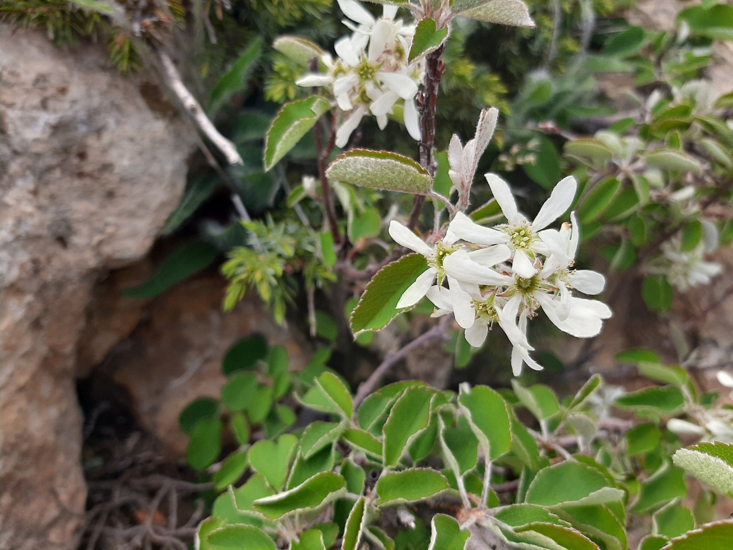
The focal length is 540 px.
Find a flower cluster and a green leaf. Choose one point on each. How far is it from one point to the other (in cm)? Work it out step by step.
Flower cluster: pixel (508, 272), depth: about 13.0 cm
Green leaf: pixel (380, 172), depth: about 12.5 cm
Difference in the image plane: about 3.9 cm
Depth difference = 13.0 - 12.5 = 0.5 cm
Distance = sqrt(difference in the image plane^2 + depth difference^2) = sqrt(3.9^2 + 0.5^2) = 3.9 cm
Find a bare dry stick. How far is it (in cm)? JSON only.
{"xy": [197, 110], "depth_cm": 19.9}
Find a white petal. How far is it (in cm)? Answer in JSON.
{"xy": [472, 270], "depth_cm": 11.7}
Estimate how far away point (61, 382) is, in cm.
23.5
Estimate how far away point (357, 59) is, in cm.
15.3
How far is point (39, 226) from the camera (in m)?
0.205
